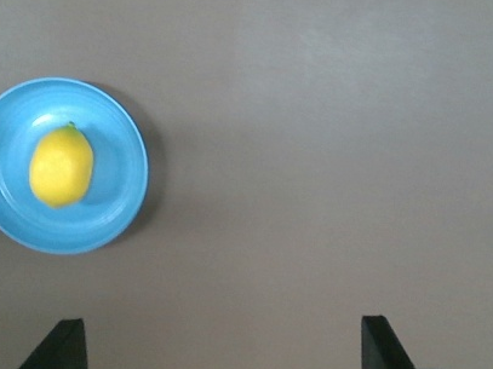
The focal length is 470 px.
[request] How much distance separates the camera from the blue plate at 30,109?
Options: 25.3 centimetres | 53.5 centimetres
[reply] 53.5 centimetres
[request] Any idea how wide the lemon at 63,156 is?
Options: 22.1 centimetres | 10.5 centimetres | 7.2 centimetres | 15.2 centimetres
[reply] 7.2 centimetres
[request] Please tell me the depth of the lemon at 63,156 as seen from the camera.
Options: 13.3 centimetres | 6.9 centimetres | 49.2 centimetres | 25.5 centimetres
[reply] 49.2 centimetres
